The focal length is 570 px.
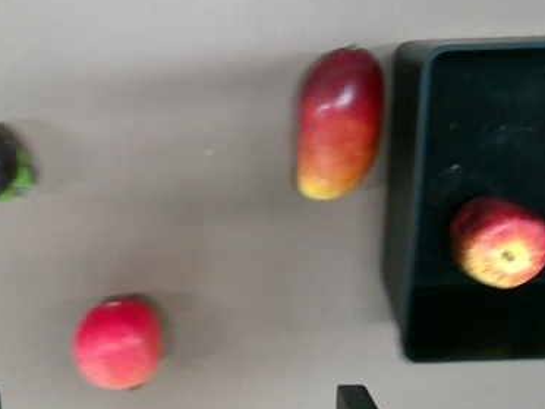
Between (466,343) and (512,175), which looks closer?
(466,343)

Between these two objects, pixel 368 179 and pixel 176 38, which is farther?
pixel 368 179

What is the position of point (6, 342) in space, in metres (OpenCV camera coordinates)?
(-0.261, 0.136, 0.535)

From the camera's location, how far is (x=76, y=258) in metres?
0.51

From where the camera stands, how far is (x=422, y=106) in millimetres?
380

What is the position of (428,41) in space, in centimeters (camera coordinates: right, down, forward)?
(11.3, -12.0, 42.8)

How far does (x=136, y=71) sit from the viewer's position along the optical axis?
0.45 metres

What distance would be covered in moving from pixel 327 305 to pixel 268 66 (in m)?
0.23

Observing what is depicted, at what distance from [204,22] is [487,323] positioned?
33.7 centimetres

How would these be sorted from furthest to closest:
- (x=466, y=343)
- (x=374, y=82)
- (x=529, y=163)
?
(x=529, y=163)
(x=466, y=343)
(x=374, y=82)

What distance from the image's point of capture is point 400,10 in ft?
1.47

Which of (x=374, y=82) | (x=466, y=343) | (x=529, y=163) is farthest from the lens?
(x=529, y=163)

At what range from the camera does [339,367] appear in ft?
1.87

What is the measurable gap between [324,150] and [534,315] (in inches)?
9.33

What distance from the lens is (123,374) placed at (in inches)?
18.89

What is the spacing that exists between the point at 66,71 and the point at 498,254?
36.9cm

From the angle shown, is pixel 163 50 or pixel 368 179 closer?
pixel 163 50

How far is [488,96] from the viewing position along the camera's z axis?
479 mm

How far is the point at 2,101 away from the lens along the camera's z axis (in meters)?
0.45

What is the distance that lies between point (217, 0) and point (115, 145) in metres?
0.14

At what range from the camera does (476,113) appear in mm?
484

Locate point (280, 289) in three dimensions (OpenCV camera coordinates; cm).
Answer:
(0.6, 7.8, 53.3)
